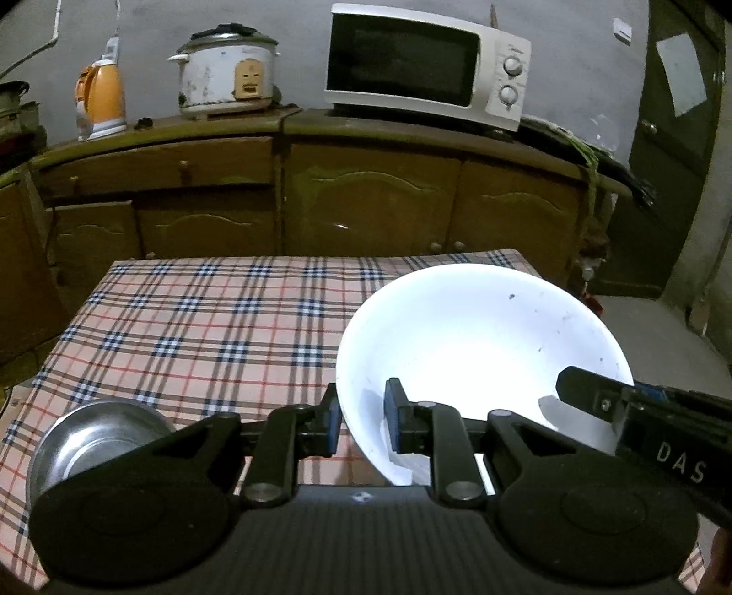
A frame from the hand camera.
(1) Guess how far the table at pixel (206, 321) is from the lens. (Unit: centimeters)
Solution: 46.2 cm
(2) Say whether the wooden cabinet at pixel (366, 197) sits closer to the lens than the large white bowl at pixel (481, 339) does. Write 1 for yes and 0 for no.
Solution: 0
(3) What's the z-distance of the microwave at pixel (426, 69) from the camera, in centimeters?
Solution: 58.9 cm
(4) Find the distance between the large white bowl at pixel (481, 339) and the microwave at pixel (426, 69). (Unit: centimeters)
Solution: 66.9 cm
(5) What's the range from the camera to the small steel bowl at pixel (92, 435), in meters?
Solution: 0.273 m
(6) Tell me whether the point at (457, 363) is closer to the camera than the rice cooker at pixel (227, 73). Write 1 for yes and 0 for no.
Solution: 1
